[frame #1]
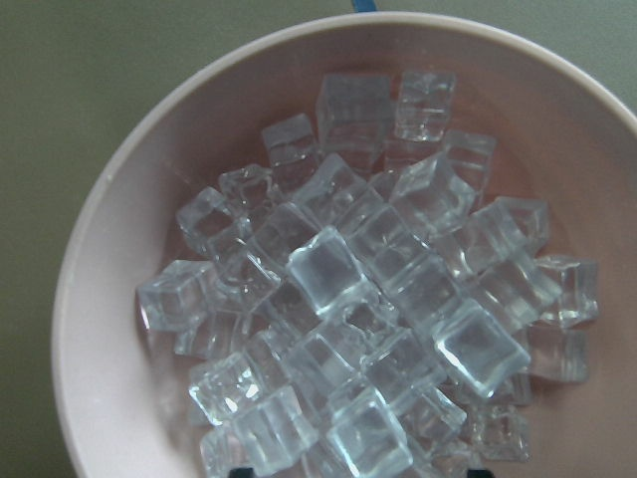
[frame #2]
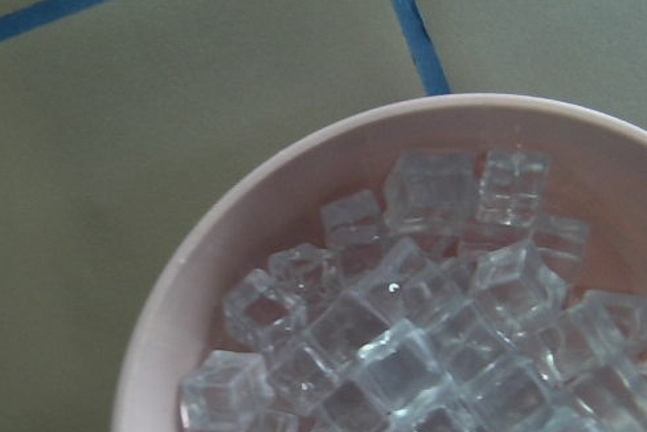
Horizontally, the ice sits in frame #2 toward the left.
